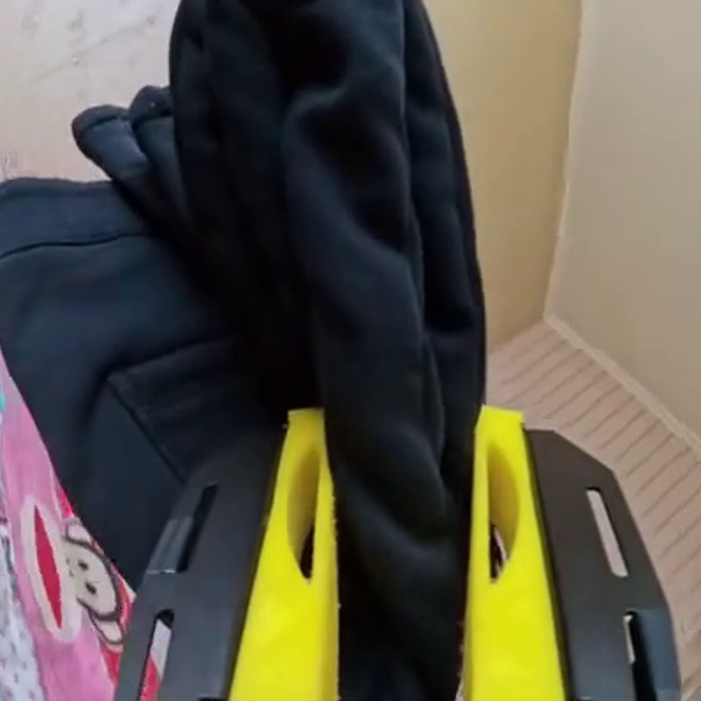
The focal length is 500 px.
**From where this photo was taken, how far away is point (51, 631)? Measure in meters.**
0.4m.

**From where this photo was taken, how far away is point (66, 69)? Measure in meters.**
1.2m.

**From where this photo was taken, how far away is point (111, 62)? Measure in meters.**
1.3m.

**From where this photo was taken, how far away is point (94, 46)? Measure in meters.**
1.3m.

